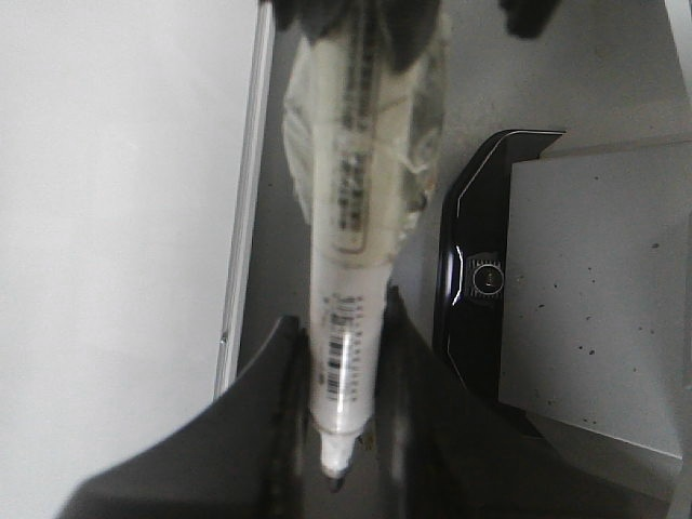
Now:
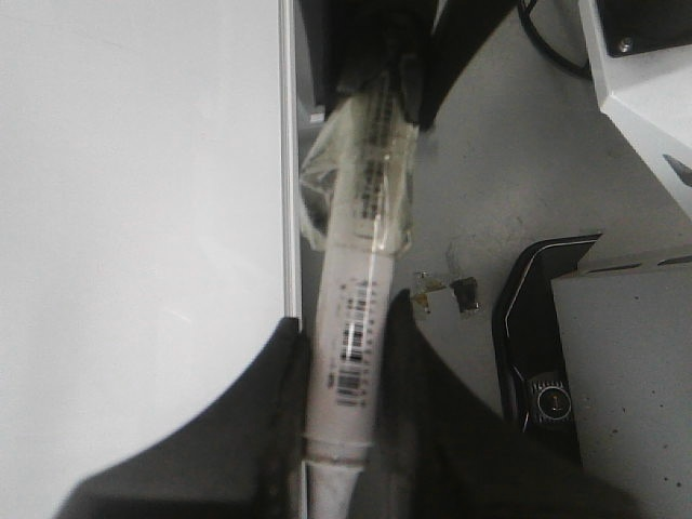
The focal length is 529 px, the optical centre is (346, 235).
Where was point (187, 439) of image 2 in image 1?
on the gripper
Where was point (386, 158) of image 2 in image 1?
moved
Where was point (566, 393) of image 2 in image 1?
[501, 271]
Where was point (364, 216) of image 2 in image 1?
moved
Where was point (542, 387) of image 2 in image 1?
[479, 264]
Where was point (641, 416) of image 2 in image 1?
[571, 291]
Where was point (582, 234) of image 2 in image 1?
[549, 128]
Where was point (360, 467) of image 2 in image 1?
on the gripper
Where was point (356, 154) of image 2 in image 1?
moved
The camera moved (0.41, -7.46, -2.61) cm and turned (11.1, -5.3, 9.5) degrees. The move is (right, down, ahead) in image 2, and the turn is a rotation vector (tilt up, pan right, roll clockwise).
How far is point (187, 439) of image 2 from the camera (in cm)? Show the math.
Match in image 1: it moves with the camera, so can't triangulate
Depth by eye ≈ 7.1 cm
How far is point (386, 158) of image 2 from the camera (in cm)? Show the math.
Match in image 1: it moved, so can't triangulate
Depth by eye ≈ 11.6 cm
